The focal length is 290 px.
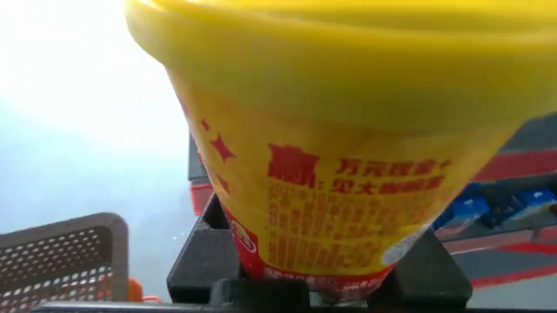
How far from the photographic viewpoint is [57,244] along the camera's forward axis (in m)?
0.36

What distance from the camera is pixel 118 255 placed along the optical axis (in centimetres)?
34.8

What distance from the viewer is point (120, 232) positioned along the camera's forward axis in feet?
1.17

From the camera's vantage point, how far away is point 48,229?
0.35 m

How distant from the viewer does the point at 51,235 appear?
349 mm

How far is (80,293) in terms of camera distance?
389 mm

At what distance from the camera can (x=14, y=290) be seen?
1.211 ft

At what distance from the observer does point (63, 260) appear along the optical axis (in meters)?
0.37

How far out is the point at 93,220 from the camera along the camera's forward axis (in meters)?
0.36
